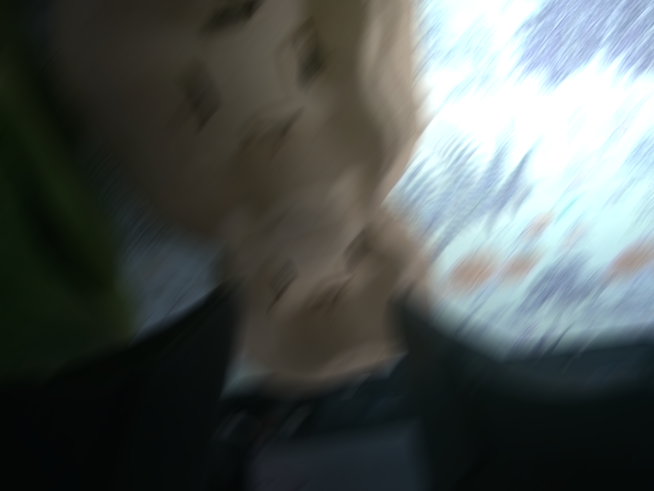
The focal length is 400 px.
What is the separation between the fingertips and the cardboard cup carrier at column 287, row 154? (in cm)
6 cm away.
